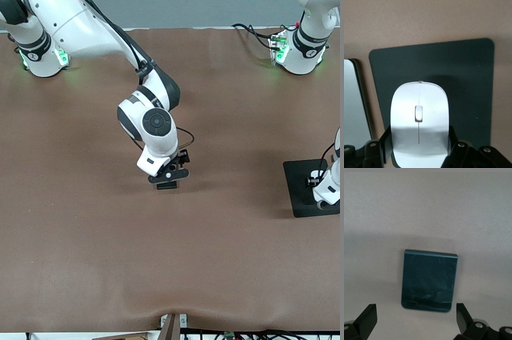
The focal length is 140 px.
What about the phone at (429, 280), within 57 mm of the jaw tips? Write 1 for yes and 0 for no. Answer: 1
